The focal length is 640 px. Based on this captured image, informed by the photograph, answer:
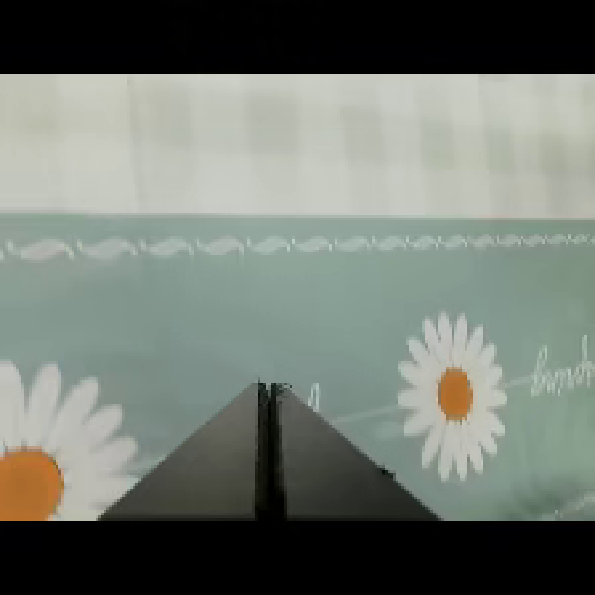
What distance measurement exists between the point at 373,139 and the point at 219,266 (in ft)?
0.55

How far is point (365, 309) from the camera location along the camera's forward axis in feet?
1.45

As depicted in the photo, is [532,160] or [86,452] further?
[532,160]

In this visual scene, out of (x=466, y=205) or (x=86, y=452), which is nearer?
(x=86, y=452)

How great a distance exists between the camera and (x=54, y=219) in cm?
33.0

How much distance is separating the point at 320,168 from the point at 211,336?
0.472 feet

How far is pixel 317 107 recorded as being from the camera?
0.44 meters

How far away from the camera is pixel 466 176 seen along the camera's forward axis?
1.711ft

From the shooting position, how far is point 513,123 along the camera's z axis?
0.57 metres

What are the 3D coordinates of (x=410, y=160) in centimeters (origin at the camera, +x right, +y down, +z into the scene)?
(10.1, -11.2, 48.6)

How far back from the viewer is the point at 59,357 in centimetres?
32.4

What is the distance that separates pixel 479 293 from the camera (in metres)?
0.51

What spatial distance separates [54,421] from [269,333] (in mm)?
138

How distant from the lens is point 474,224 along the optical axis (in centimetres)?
52.0

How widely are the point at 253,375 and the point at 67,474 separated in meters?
0.12

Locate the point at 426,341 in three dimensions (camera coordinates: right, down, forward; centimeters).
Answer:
(11.0, 2.5, 47.2)

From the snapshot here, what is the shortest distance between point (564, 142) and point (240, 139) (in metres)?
0.37

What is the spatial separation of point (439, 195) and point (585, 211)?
20.5cm

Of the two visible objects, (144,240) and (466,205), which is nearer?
(144,240)

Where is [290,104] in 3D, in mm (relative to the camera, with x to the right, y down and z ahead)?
(9, -135, 425)

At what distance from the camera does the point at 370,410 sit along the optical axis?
434 mm
